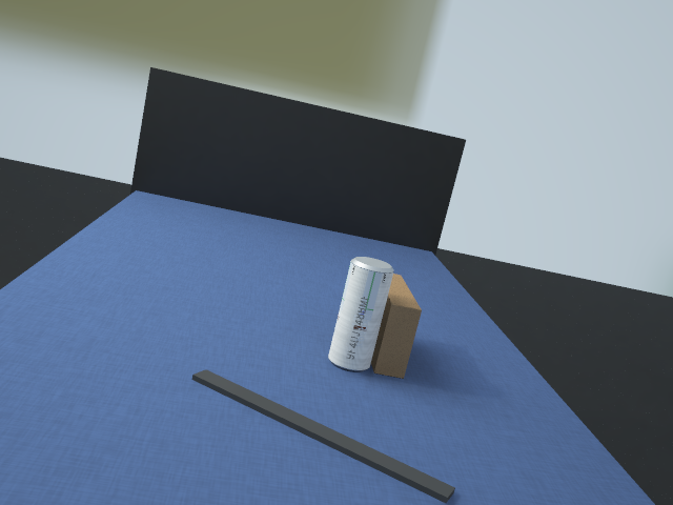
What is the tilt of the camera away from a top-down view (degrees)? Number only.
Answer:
77
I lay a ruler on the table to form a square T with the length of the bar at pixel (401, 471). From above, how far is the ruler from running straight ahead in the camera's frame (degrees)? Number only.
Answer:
29
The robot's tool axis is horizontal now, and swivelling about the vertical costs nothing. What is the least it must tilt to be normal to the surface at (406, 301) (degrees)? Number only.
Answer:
89
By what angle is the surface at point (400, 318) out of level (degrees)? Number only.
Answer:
90
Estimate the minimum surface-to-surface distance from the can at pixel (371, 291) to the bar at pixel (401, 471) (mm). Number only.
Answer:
150
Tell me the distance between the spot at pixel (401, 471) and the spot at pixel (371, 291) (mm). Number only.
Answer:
242
